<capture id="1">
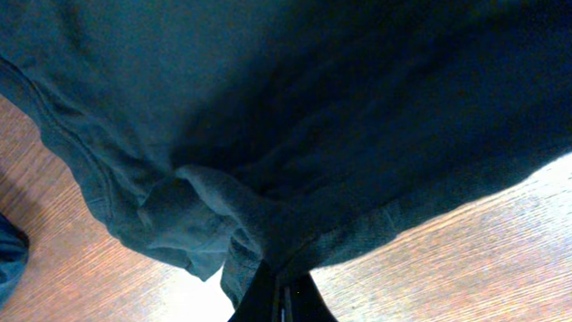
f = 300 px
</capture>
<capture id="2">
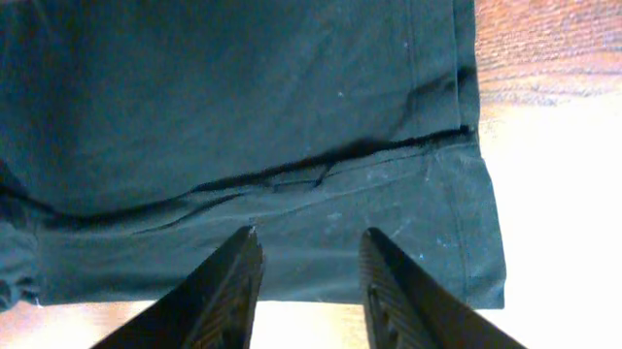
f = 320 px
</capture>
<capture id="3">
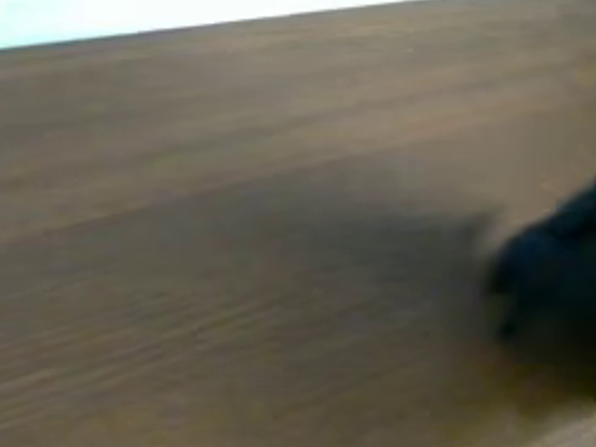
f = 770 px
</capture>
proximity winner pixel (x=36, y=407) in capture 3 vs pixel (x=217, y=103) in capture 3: pixel (x=36, y=407) in capture 3
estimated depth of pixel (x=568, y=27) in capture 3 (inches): 28.2
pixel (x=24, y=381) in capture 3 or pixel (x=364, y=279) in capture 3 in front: pixel (x=24, y=381) in capture 3
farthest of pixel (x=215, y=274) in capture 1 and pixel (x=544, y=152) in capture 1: pixel (x=215, y=274) in capture 1
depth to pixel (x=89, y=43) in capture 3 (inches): 22.3
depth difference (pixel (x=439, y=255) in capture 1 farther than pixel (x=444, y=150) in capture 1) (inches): 1.2
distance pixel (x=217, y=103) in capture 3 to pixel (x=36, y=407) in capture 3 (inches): 9.5
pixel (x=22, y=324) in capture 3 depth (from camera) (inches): 16.9
